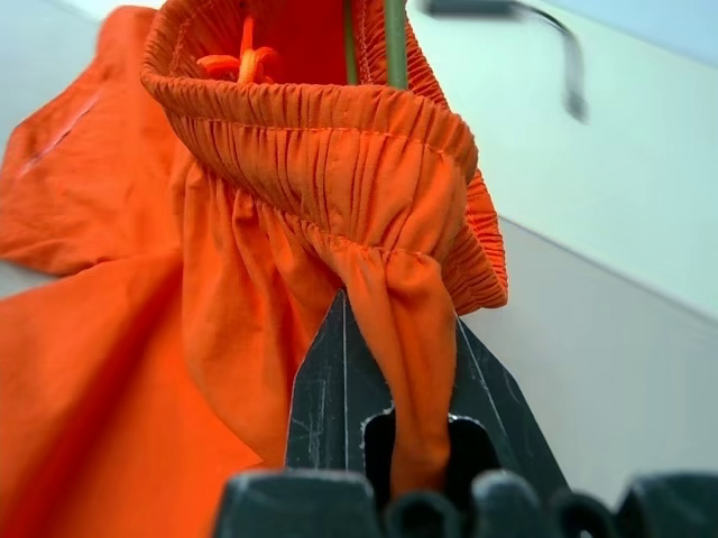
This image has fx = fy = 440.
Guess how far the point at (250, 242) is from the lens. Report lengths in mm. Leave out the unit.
124
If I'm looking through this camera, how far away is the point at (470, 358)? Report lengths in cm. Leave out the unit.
6.7
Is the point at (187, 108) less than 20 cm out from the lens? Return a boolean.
True
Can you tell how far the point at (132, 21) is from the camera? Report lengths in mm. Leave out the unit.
347
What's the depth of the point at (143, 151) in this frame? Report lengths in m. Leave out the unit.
0.273
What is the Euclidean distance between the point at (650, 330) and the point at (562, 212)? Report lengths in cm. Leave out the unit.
11.0
